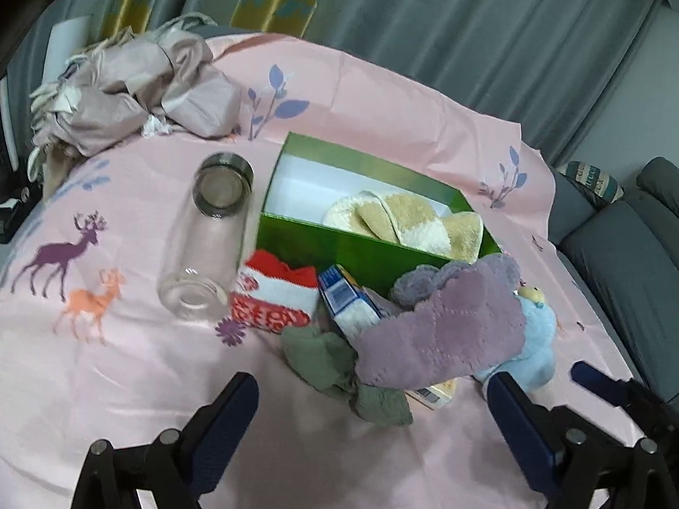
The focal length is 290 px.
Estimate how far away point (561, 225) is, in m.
0.876
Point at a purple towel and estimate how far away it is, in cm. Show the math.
Pixel: (469, 325)
Edge pixels: (417, 304), (461, 375)
Span in the image = √((461 − 417)² + (375 − 304)²) = 84 px
Actual span ≈ 4.9 cm
Distance = focal length × actual span ÷ span in the image = 290 × 4.9 ÷ 84 = 16.9 cm
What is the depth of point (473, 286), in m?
0.177
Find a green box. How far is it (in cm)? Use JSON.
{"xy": [308, 160], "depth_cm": 35.2}
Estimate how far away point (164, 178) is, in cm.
25.9
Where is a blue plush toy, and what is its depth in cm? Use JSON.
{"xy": [532, 368], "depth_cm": 22.8}
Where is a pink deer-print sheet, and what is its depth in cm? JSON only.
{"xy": [326, 505], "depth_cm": 14.2}
